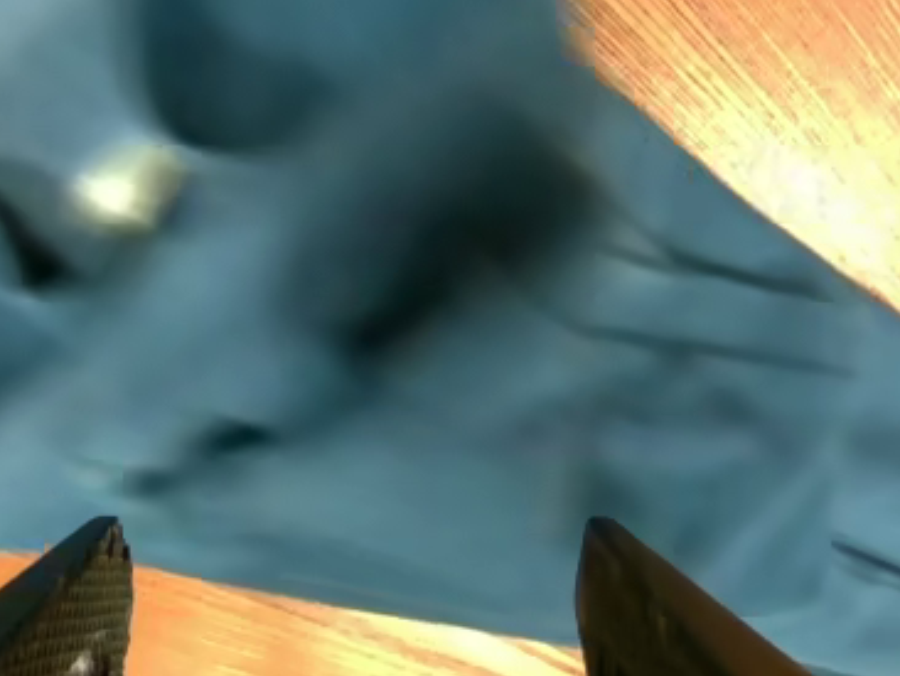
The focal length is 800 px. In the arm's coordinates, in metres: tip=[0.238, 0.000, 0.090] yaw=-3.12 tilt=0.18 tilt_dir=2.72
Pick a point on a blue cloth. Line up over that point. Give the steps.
Blue cloth: pixel (311, 200)
Where the gripper would land: (282, 191)
Offset right in the picture ≈ 0.006 m
Offset up in the picture ≈ -0.003 m
Picture right, in the arm's axes = (cos(yaw), sin(yaw)) = (cos(-3.12), sin(-3.12)) = (-1.000, -0.022)
Picture up, in the arm's axes = (-sin(yaw), cos(yaw)) = (0.022, -1.000)
Move = offset right · picture right + offset up · picture up = 0.006 · (-1.000, -0.022) + (-0.003) · (0.022, -1.000) = (-0.006, 0.003) m
Goal = tip + move = (0.238, 0.000) + (-0.006, 0.003) = (0.232, 0.003) m
Length of the move = √((-0.006)² + 0.003²) = 0.007 m
Already lined up (within 0.02 m)? 0.007 < 0.02, so yes
